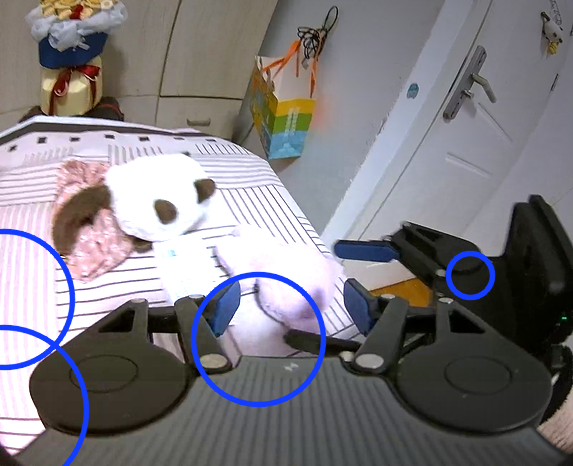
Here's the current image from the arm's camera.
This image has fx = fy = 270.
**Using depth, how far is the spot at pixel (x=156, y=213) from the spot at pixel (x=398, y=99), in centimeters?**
Roughly 49.3 cm

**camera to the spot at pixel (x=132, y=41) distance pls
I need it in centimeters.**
Roughly 59.2 cm

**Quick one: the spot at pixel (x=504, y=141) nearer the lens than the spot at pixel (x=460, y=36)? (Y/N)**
N

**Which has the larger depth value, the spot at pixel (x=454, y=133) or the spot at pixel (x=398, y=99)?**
The spot at pixel (x=454, y=133)

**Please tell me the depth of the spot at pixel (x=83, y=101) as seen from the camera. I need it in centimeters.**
Roughly 48.8 cm

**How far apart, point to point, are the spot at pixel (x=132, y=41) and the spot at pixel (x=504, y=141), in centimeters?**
Roughly 136.0 cm

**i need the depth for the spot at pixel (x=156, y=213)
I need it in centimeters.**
Roughly 16.6 cm

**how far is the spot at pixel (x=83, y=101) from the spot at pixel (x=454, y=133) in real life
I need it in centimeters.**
Roughly 99.1 cm

